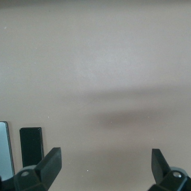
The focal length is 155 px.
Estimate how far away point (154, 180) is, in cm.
55.3
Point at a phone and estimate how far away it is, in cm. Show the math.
Position in the image: (31, 145)
Opposite edges: (21, 147), (42, 145)
Apparent span = √((42 - 21)² + (147 - 145)²) = 21 px
Real span ≈ 7.5 cm
Depth = focal length · real span / apparent span = 155 · 7.5 / 21 = 55.4 cm
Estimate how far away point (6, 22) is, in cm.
48.2
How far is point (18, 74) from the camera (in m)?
0.50
